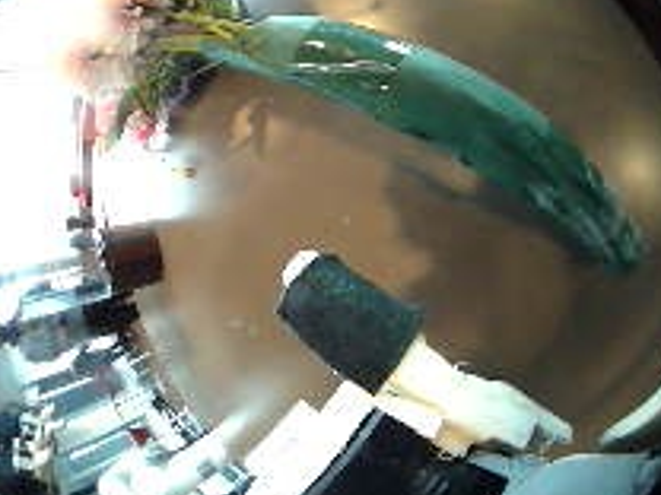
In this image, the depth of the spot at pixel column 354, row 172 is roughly 6.0 inches.
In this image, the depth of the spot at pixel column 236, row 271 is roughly 9.3 inches.
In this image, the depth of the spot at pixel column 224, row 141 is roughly 8.2 inches.
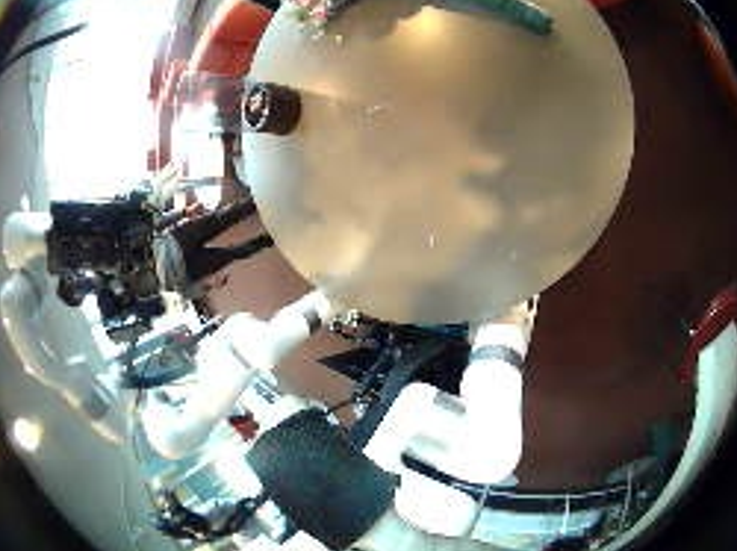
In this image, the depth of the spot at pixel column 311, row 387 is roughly 109.6 inches.
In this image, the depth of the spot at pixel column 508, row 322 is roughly 14.4 inches.
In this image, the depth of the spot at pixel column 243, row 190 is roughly 81.8 inches.
